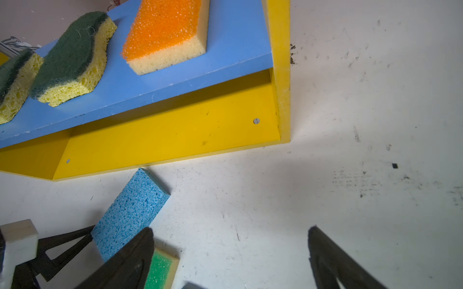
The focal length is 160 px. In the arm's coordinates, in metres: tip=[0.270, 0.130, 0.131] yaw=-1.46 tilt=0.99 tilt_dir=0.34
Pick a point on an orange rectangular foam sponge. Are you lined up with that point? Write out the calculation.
Orange rectangular foam sponge: at (167, 34)
Spot straight below the gripper: (261, 231)
Error right in the image ~ -0.033 m
Error up in the image ~ 0.123 m
Image right, in the arm's axes = (cos(yaw), sin(yaw)) = (cos(-1.46), sin(-1.46)) = (0.111, -0.994)
Image up, in the arm's axes = (-sin(yaw), cos(yaw)) = (0.994, 0.111)
Move = error right * image right + error up * image up = -0.033 * (0.111, -0.994) + 0.123 * (0.994, 0.111) = (0.119, 0.046) m
New position = tip + move = (0.270, 0.130) + (0.119, 0.046) = (0.389, 0.176) m
Length of the move = sqrt(0.119**2 + 0.046**2) = 0.128 m
Lined up (within 0.02 m)? 0.128 >= 0.02, so no
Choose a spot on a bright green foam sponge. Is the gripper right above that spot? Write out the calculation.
Bright green foam sponge: at (164, 263)
Spot straight below the gripper: (261, 231)
Error right in the image ~ -0.120 m
Error up in the image ~ -0.032 m
Image right, in the arm's axes = (cos(yaw), sin(yaw)) = (cos(-1.46), sin(-1.46)) = (0.111, -0.994)
Image up, in the arm's axes = (-sin(yaw), cos(yaw)) = (0.994, 0.111)
Move = error right * image right + error up * image up = -0.120 * (0.111, -0.994) + (-0.032) * (0.994, 0.111) = (-0.045, 0.116) m
New position = tip + move = (0.270, 0.130) + (-0.045, 0.116) = (0.225, 0.246) m
Length of the move = sqrt((-0.045)**2 + 0.116**2) = 0.124 m
Lined up (within 0.02 m)? 0.124 >= 0.02, so no
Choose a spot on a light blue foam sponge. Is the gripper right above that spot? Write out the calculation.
Light blue foam sponge: at (137, 205)
Spot straight below the gripper: (261, 231)
Error right in the image ~ -0.186 m
Error up in the image ~ 0.035 m
Image right, in the arm's axes = (cos(yaw), sin(yaw)) = (cos(-1.46), sin(-1.46)) = (0.111, -0.994)
Image up, in the arm's axes = (-sin(yaw), cos(yaw)) = (0.994, 0.111)
Move = error right * image right + error up * image up = -0.186 * (0.111, -0.994) + 0.035 * (0.994, 0.111) = (0.014, 0.189) m
New position = tip + move = (0.270, 0.130) + (0.014, 0.189) = (0.284, 0.319) m
Length of the move = sqrt(0.014**2 + 0.189**2) = 0.190 m
Lined up (within 0.02 m)? 0.190 >= 0.02, so no
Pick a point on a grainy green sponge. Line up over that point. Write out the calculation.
Grainy green sponge: at (70, 74)
Spot straight below the gripper: (261, 231)
Error right in the image ~ -0.145 m
Error up in the image ~ 0.125 m
Image right, in the arm's axes = (cos(yaw), sin(yaw)) = (cos(-1.46), sin(-1.46)) = (0.111, -0.994)
Image up, in the arm's axes = (-sin(yaw), cos(yaw)) = (0.994, 0.111)
Move = error right * image right + error up * image up = -0.145 * (0.111, -0.994) + 0.125 * (0.994, 0.111) = (0.108, 0.158) m
New position = tip + move = (0.270, 0.130) + (0.108, 0.158) = (0.378, 0.288) m
Length of the move = sqrt(0.108**2 + 0.158**2) = 0.191 m
Lined up before the move (within 0.02 m)? 0.191 >= 0.02, so no
